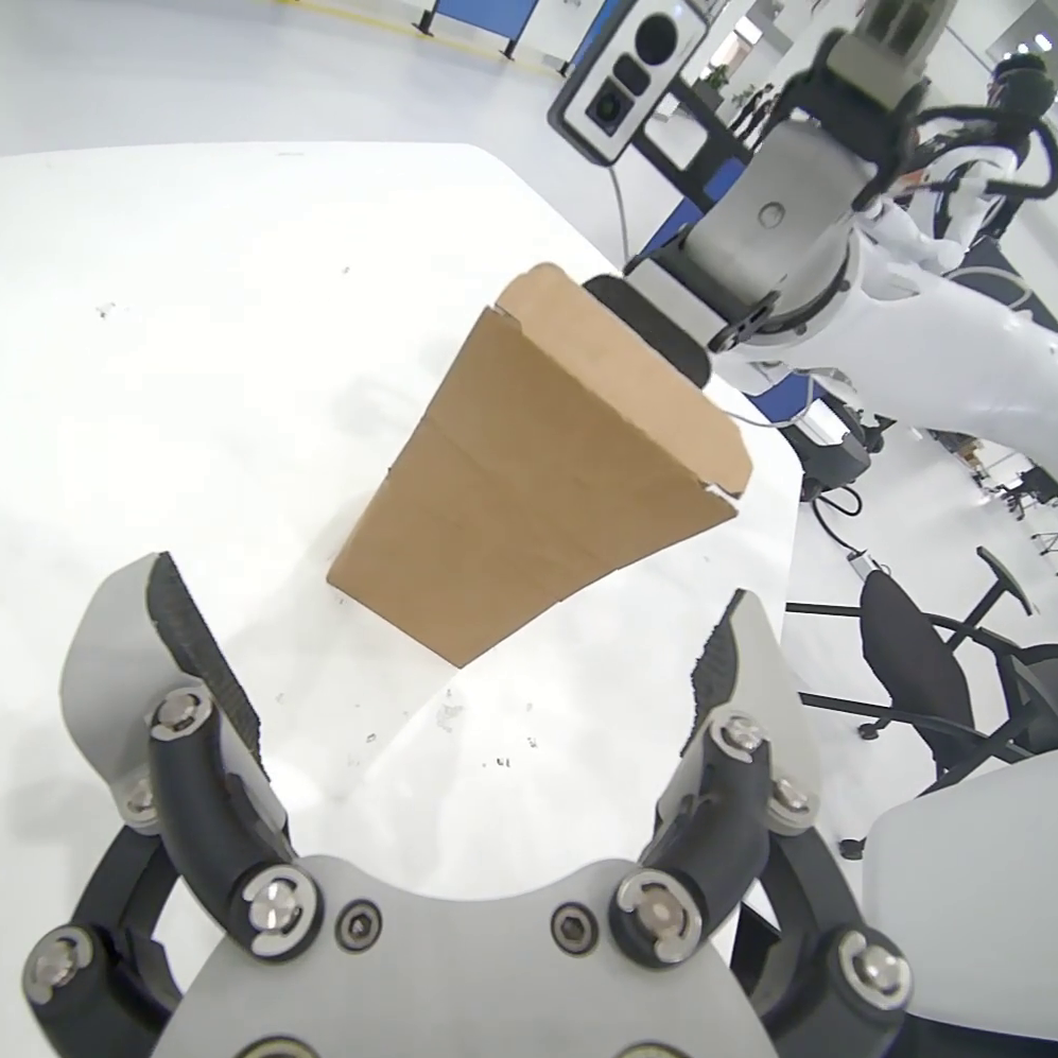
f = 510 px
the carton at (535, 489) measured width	8 cm
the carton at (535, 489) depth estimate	15 cm
